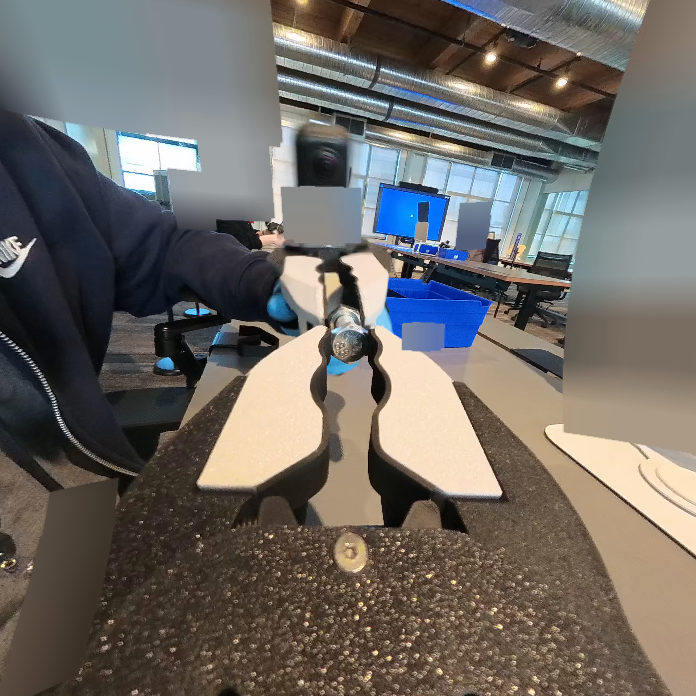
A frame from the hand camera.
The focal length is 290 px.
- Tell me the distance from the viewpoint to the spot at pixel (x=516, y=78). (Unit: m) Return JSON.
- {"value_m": 3.949}
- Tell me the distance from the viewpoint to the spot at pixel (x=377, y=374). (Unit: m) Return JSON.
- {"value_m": 0.100}
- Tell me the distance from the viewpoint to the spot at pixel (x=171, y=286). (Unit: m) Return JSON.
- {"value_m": 0.377}
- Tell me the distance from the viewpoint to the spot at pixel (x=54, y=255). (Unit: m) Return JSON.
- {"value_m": 0.279}
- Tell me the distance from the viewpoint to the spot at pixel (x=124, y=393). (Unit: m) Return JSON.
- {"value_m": 0.458}
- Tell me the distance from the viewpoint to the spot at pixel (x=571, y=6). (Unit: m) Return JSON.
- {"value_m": 2.089}
